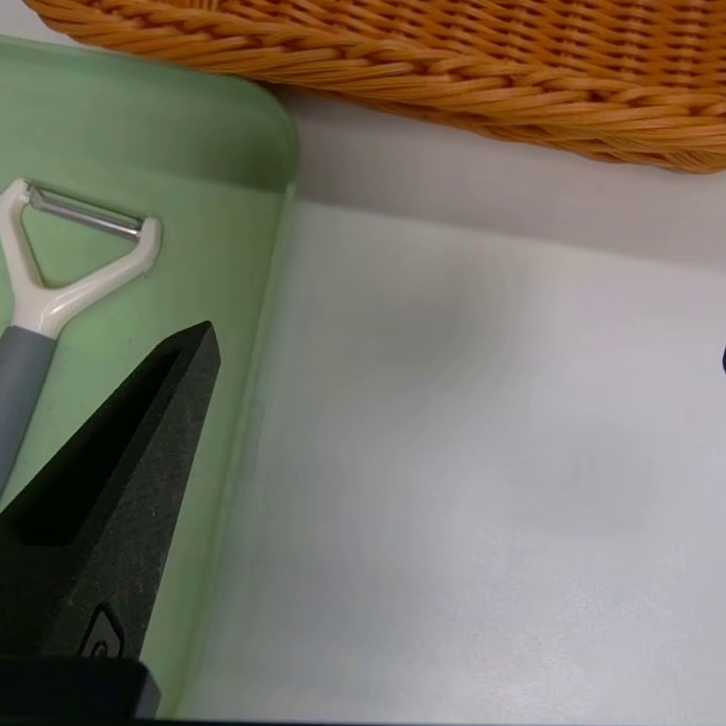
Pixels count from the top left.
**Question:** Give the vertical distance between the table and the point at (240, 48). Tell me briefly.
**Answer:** The point at (240, 48) is 8.9 centimeters above the table.

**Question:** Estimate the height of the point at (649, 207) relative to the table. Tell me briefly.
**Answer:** Measured up from the table, the point at (649, 207) is at 0.0 centimeters.

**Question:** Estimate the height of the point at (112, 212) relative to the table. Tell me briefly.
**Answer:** Measured up from the table, the point at (112, 212) is at 0.0 centimeters.

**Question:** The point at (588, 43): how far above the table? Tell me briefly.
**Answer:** Measured up from the table, the point at (588, 43) is at 1.6 centimeters.

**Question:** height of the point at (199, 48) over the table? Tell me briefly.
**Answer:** The point at (199, 48) is 8.9 centimeters above the table.

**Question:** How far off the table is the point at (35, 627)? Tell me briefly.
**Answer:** Measured up from the table, the point at (35, 627) is at 20.1 centimeters.

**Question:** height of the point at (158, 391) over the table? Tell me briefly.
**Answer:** Measured up from the table, the point at (158, 391) is at 16.9 centimeters.

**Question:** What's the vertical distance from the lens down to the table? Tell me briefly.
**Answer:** The lens's height over the table is 26.7 centimeters.

